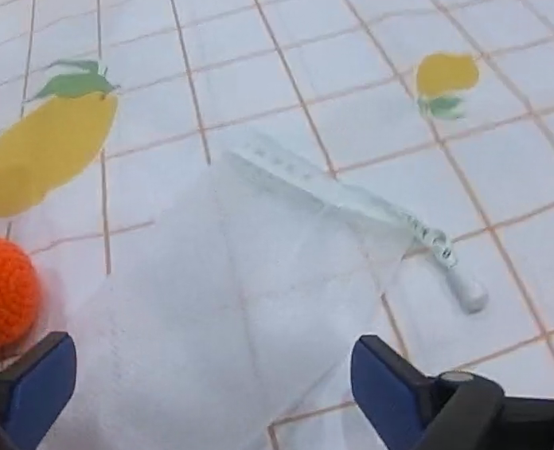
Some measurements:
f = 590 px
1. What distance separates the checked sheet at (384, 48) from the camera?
Around 11.6in.
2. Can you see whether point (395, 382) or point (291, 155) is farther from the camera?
Probably point (291, 155).
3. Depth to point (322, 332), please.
About 8.0in from the camera.
